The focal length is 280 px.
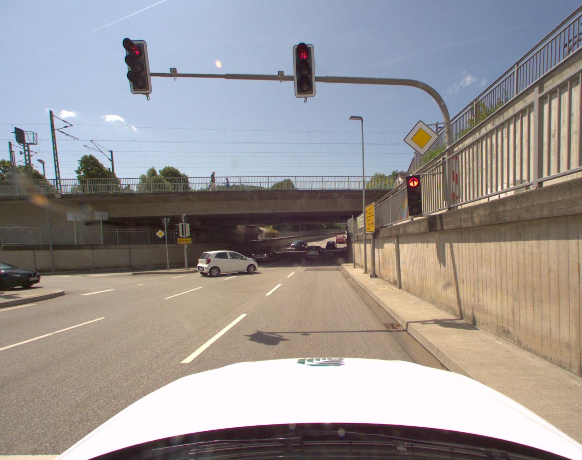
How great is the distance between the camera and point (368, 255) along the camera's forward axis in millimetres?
15903

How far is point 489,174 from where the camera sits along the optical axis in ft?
14.1

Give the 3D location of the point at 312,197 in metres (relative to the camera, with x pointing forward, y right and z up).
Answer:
(27.14, 2.15, 2.97)

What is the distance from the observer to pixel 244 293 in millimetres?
10193

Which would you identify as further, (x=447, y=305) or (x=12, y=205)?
(x=12, y=205)

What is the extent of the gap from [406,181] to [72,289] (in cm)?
1480

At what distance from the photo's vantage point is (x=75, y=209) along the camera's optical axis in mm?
26625

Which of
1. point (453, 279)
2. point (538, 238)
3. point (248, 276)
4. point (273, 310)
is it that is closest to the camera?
point (538, 238)

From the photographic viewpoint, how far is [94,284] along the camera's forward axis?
15306 mm

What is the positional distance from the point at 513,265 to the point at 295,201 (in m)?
24.8

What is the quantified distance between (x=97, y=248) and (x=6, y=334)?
21394mm

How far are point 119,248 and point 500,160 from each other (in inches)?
1093

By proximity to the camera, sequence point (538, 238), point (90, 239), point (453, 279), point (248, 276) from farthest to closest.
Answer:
point (90, 239), point (248, 276), point (453, 279), point (538, 238)

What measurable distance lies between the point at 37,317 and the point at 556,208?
1039 centimetres

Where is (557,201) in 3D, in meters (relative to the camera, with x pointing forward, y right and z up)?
(2.73, 2.76, 0.29)

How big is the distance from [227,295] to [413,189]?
23.0ft

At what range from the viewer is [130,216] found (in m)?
27.2

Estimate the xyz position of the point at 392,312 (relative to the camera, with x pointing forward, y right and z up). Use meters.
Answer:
(6.35, 2.40, -1.90)

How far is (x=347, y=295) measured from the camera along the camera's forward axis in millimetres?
9275

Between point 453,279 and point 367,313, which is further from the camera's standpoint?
point 367,313

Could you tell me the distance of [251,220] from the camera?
3826cm

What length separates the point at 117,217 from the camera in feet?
89.3

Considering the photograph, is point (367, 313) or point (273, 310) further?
point (273, 310)
